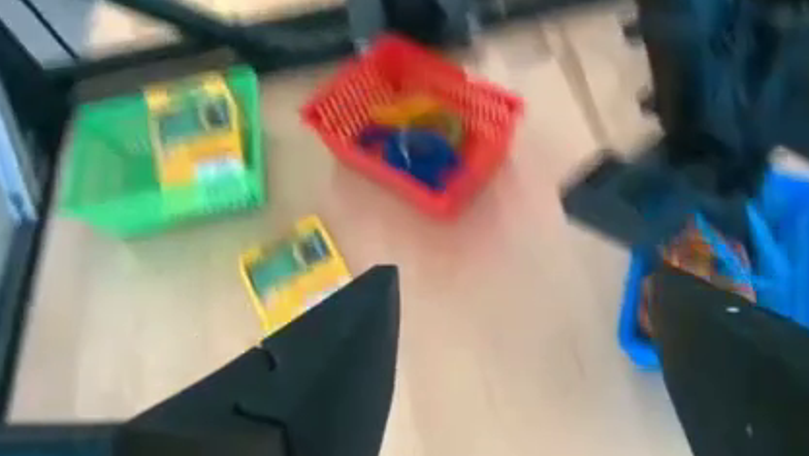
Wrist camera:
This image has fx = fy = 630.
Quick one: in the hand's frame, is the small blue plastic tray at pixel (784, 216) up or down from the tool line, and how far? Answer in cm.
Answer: Down: 12.2 centimeters.
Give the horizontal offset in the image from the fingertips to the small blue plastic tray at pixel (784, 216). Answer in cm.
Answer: Right: 21.1 centimeters.
